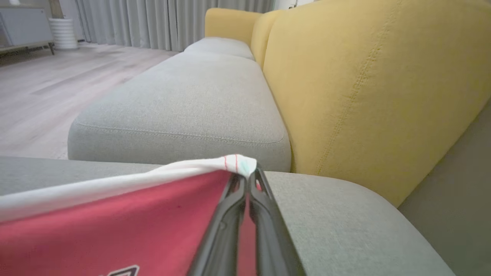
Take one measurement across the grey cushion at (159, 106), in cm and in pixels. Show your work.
Actual span ≈ 50.0 cm
Opposite edges: (93, 103), (279, 113)
Span in the image = √((279 - 93)² + (113 - 103)²) = 186 px
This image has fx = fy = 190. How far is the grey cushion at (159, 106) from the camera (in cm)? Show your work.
Distance = focal length · actual span / span in the image = 190 · 50.0 / 186 = 51.1 cm
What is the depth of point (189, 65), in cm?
82.7
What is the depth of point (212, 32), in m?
2.374
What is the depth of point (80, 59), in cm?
206.5
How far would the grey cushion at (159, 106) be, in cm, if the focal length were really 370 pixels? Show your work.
Distance = focal length · actual span / span in the image = 370 · 50.0 / 186 = 99.5 cm
